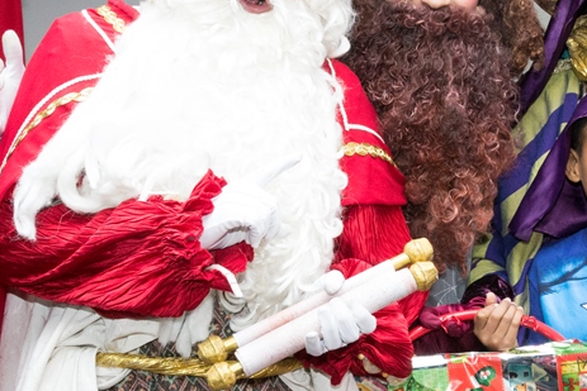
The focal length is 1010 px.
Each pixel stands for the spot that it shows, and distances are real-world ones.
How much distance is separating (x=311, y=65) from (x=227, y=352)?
0.71m

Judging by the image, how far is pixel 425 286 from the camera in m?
2.01

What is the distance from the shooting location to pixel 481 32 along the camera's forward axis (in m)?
2.60

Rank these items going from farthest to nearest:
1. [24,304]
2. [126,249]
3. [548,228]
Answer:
[548,228] > [24,304] > [126,249]

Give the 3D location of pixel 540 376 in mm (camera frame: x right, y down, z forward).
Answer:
(533, 391, 2130)

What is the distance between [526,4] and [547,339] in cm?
89

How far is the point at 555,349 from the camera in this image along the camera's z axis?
216cm

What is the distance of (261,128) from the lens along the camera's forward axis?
2106 mm

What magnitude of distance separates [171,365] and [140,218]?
0.32m

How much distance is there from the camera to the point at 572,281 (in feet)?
8.13

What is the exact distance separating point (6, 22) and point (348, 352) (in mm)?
2911

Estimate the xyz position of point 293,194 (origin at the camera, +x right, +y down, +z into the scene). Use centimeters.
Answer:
(0, 0, 208)

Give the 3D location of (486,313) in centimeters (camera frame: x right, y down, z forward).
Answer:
(45, 28, 233)

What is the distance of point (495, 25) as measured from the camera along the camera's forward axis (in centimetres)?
271

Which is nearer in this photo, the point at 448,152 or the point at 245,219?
the point at 245,219

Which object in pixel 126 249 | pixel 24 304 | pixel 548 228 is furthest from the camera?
pixel 548 228

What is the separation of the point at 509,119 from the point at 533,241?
0.34m

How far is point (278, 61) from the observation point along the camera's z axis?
2240 mm

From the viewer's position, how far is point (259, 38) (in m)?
2.21

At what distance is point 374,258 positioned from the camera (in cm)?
224

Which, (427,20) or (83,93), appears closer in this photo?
(83,93)

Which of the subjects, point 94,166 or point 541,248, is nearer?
point 94,166

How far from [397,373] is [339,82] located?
0.72m
